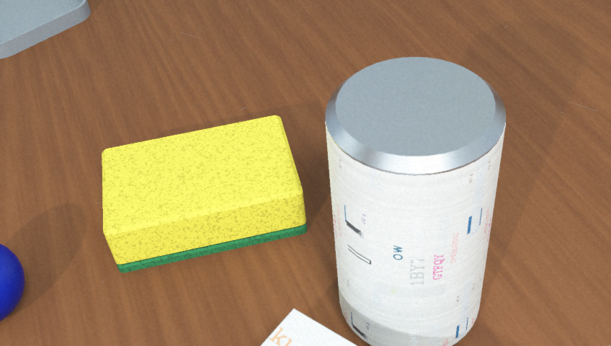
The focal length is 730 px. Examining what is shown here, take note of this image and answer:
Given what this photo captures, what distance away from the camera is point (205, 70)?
19.80 inches

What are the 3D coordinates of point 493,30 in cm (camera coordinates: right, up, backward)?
(13.1, 9.9, -50.9)

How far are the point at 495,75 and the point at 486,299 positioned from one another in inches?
7.04

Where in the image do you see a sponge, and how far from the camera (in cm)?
[200,193], 37.0 cm

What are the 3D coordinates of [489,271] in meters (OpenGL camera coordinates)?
(0.091, -0.049, -0.361)

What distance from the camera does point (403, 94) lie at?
0.890 ft

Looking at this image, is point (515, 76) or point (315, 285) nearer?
point (315, 285)

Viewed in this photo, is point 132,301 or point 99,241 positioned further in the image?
point 99,241

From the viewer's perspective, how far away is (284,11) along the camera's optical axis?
0.549m

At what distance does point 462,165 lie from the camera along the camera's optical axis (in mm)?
248

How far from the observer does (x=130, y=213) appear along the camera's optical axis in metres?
0.364

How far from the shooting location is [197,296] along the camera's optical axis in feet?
1.194

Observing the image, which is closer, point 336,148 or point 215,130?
point 336,148

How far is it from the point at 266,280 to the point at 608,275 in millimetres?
167

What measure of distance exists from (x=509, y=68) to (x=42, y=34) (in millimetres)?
339

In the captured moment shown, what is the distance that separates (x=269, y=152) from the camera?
0.388 meters

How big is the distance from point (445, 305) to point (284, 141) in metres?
0.135

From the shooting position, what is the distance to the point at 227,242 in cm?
38.0
